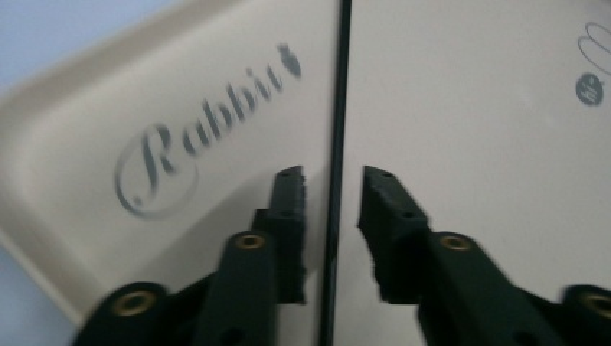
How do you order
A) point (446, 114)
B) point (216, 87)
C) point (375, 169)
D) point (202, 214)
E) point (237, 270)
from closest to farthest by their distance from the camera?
point (237, 270)
point (375, 169)
point (202, 214)
point (216, 87)
point (446, 114)

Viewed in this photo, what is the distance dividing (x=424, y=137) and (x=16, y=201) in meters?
0.168

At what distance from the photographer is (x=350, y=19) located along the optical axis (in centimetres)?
17.7

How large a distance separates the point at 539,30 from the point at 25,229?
30.0 centimetres

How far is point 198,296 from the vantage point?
0.212 feet

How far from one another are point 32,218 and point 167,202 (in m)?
0.043

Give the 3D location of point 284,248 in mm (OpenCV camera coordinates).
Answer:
(-5, 18, 75)

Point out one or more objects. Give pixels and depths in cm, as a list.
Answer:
- black chopstick [337, 144]: 14.4 cm

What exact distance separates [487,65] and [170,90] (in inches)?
7.04

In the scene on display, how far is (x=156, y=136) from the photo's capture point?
0.127 meters

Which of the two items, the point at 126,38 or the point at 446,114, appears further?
the point at 446,114

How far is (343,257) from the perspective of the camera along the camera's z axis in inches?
4.90

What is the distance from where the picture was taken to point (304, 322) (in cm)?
11.2

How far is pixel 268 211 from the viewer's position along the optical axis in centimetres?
7.8

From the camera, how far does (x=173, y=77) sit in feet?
0.457

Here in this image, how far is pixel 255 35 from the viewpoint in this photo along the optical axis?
0.520 feet

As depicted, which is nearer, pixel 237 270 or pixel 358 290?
pixel 237 270

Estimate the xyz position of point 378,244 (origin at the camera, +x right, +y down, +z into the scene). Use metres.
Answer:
(0.019, 0.019, 0.083)
